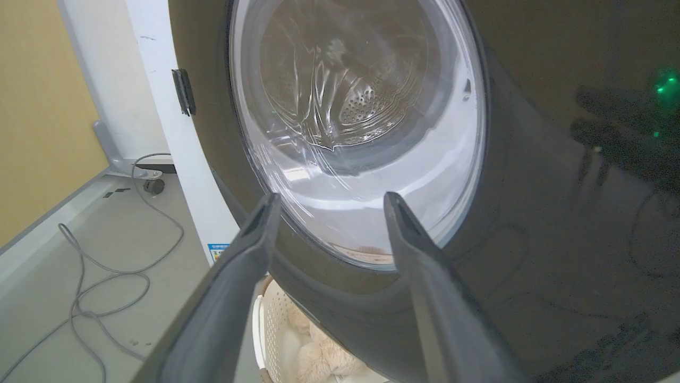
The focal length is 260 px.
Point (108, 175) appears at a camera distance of 95.6cm.
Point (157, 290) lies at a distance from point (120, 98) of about 69.2cm.
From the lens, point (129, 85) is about 86.1cm away.
